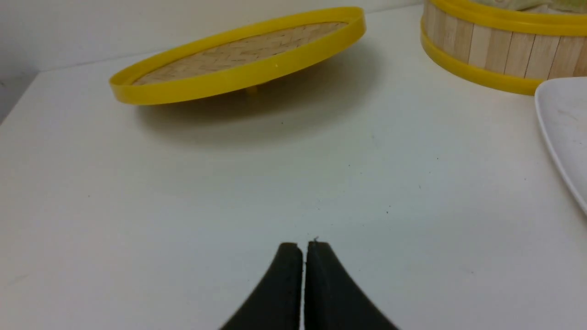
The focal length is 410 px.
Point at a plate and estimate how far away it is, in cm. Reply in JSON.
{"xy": [186, 63], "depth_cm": 47.7}
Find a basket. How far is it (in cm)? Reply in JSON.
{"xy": [508, 49], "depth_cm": 36.1}
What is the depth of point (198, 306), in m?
0.260
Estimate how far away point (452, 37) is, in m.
0.400
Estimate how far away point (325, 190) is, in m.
0.321
